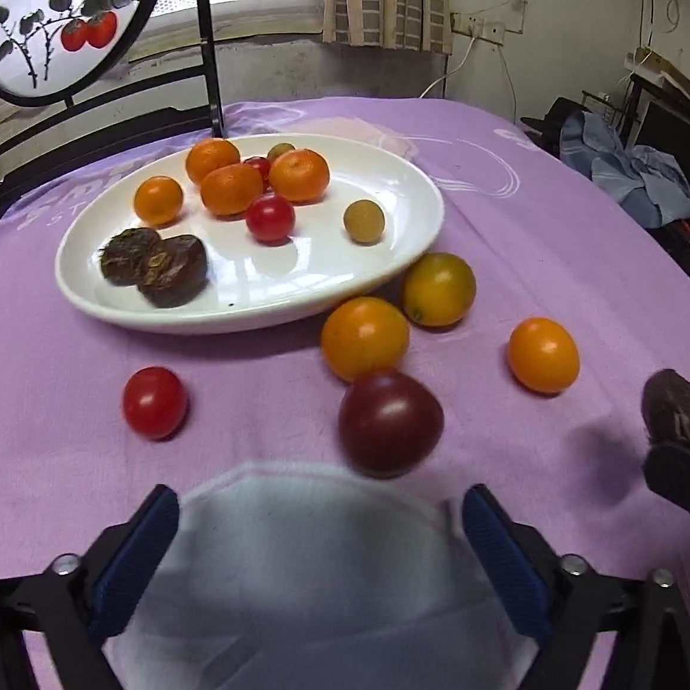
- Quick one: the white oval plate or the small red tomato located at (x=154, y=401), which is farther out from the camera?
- The white oval plate.
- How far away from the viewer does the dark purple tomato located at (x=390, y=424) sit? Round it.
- ~5 inches.
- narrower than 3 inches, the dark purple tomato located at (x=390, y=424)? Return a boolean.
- True
